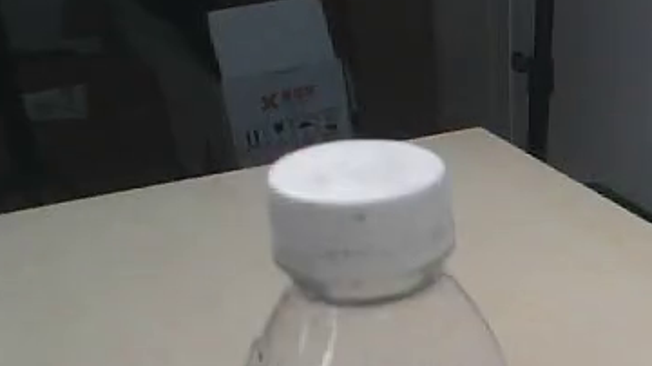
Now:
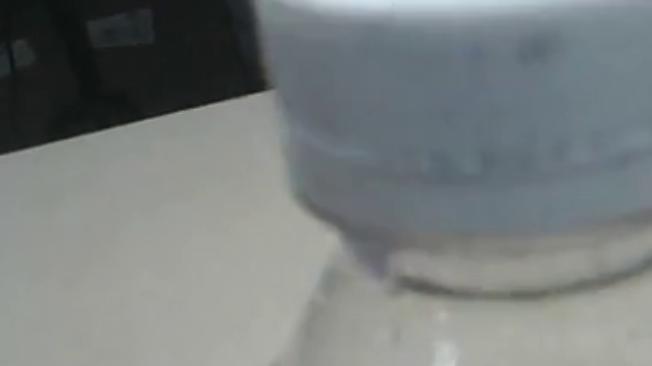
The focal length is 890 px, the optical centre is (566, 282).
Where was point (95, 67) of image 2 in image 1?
[31, 141]
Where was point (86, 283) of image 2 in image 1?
[43, 335]
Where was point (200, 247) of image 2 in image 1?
[141, 308]
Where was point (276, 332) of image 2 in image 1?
out of view
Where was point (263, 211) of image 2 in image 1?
[196, 281]
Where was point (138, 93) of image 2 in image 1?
[69, 165]
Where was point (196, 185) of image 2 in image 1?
[139, 257]
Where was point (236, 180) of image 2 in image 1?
[173, 254]
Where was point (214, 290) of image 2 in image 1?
[153, 344]
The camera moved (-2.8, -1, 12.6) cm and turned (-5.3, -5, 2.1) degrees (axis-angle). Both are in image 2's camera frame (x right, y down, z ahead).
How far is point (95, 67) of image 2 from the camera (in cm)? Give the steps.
In image 1: (31, 141)
Lens distortion: too large to triangulate
Estimated depth ~ 128.0 cm
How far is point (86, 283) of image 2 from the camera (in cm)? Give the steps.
In image 1: (43, 335)
Lens distortion: too large to triangulate
Estimated depth ~ 46.1 cm
